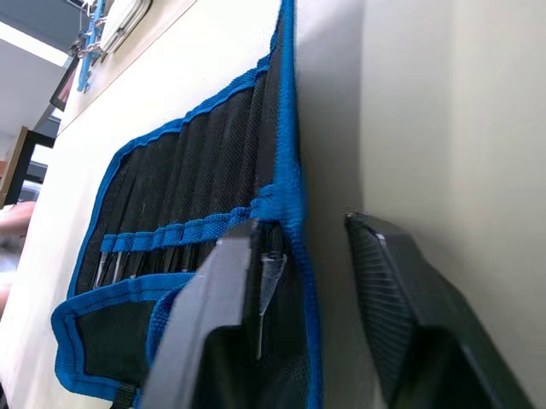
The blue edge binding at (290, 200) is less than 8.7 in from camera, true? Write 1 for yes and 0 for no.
1

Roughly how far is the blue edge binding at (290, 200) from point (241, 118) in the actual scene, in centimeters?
About 6.3 cm.

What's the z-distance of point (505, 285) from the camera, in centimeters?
7.1 cm, roughly.

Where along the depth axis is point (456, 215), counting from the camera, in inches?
3.2 in, roughly.

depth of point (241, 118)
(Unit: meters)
Depth: 0.146 m.

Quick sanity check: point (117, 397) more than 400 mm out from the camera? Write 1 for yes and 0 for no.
0

